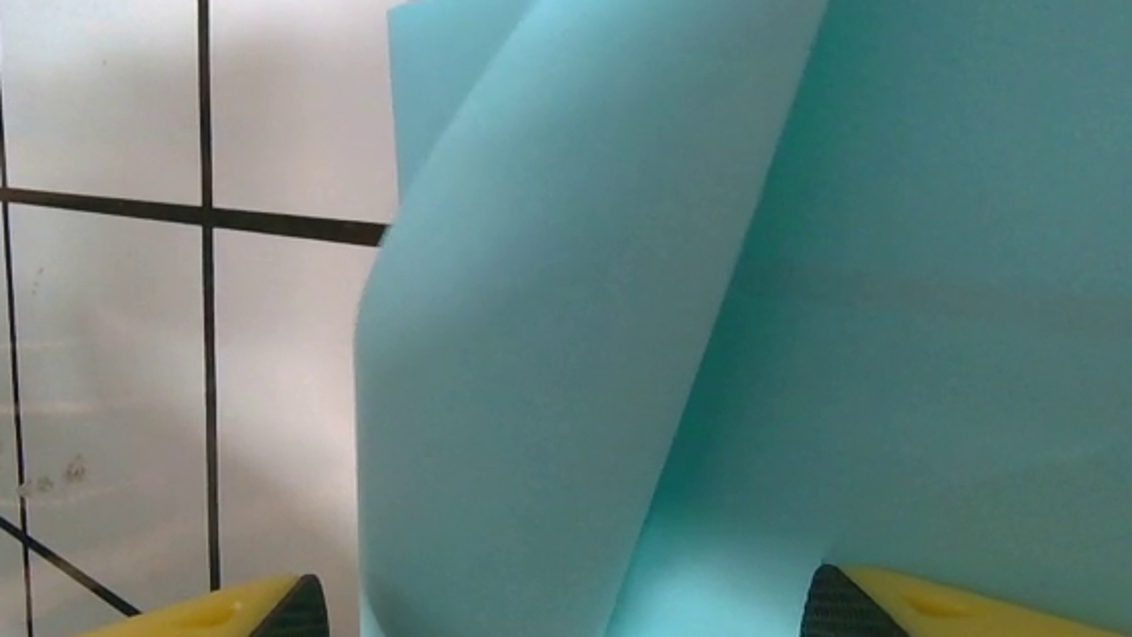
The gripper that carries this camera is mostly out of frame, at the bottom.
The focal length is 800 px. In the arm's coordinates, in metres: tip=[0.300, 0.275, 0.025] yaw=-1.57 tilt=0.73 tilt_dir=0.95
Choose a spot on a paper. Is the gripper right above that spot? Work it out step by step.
Paper: at (575, 330)
Spot straight below the gripper: (647, 565)
Gap right in the image ≈ 0.009 m (measured in the arm's xy plane; from this camera angle, the point appears left of the landing spot)
Gap up in the image ≈ 0.034 m
Image right, in the arm's axes = (cos(yaw), sin(yaw)) = (cos(-1.57), sin(-1.57)) = (0.001, -1.000)
Image up, in the arm's axes = (-sin(yaw), cos(yaw)) = (1.000, 0.001)
Move = gap right · image right + gap up · image up = 0.009 · (0.001, -1.000) + 0.034 · (1.000, 0.001) = (0.034, -0.009) m
Target = tip + move = (0.300, 0.275) + (0.034, -0.009) = (0.334, 0.266) m
Length of the move = √(0.034² + (-0.009)²) = 0.035 m
Lined up (within 0.02 m)? 0.035 ≥ 0.02, so no
